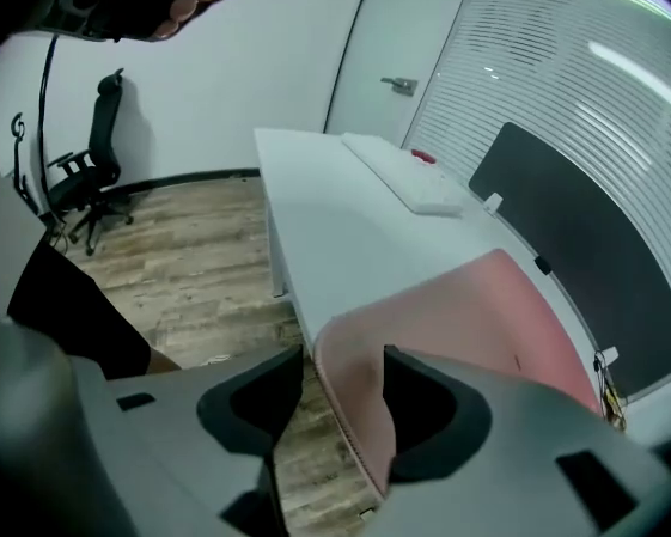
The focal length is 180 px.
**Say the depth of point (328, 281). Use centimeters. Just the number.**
14.8

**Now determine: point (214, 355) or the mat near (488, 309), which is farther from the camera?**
point (214, 355)

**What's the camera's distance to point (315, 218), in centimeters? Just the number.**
19.4

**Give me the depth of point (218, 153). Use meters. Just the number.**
1.200

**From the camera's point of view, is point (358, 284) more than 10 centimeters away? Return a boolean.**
True

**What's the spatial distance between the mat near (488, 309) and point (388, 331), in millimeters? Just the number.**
141

